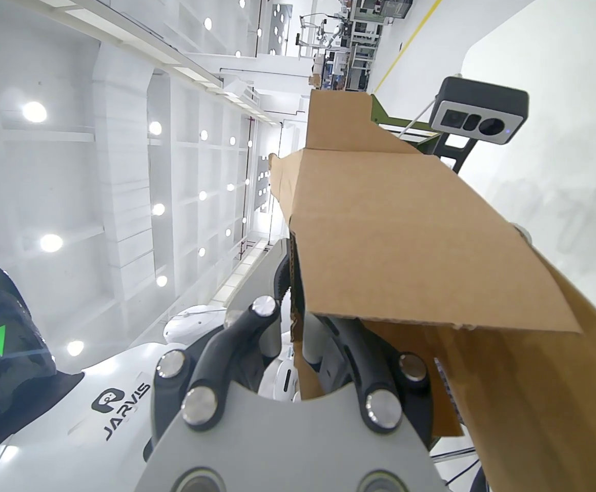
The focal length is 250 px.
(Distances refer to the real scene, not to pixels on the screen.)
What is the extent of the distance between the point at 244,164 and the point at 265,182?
0.73m

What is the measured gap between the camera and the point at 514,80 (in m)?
0.34

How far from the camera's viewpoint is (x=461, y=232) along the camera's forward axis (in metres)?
0.08

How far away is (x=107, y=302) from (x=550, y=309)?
4.94 meters

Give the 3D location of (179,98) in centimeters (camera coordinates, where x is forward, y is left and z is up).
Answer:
(424.2, 214.0, 267.6)

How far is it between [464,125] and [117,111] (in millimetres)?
4671

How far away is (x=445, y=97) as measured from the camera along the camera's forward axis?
6.84 inches

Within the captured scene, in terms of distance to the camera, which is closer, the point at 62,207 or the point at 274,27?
the point at 62,207

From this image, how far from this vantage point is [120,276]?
3.94m

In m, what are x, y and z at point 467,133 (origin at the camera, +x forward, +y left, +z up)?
(0.188, -0.142, 0.095)

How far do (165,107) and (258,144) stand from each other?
274.0 centimetres

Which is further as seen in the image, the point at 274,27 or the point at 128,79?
the point at 274,27

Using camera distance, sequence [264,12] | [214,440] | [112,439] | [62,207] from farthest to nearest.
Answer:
1. [264,12]
2. [62,207]
3. [112,439]
4. [214,440]

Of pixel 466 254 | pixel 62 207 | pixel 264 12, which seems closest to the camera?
pixel 466 254

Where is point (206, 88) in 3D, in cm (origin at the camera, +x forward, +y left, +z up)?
(450.9, 176.6, 304.1)

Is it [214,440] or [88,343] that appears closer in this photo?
[214,440]

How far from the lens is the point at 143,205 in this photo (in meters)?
4.11

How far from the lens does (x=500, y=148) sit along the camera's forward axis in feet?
1.19

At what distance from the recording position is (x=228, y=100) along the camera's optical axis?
17.039 feet

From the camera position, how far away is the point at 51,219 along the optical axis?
3.12m

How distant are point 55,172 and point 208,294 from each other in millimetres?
3753

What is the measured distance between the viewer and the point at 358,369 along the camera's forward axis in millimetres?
62

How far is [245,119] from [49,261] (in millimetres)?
5079
